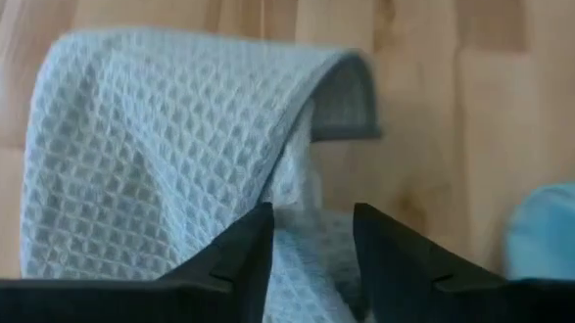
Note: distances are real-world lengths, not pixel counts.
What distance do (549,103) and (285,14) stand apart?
0.497 feet

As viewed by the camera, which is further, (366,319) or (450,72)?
(450,72)

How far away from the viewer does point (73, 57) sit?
139 millimetres

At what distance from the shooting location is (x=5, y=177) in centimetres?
16.8

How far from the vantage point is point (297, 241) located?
0.110 metres

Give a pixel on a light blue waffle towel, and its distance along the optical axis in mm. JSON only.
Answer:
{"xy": [149, 133], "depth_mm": 128}

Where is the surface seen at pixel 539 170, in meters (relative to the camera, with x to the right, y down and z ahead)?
(0.129, 0.005, 0.161)

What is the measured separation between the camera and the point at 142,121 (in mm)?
129

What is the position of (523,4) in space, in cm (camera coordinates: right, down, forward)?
(13.5, -9.0, 17.9)

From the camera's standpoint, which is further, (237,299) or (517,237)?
(517,237)

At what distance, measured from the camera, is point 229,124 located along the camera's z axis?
11.5 centimetres

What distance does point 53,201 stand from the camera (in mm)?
137

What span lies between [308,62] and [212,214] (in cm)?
6.8

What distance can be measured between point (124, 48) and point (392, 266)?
13.8cm

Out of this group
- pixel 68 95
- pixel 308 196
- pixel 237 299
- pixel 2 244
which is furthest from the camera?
pixel 2 244

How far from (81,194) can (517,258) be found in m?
0.196

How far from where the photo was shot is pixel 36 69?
0.591 ft

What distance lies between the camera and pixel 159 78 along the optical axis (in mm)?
129
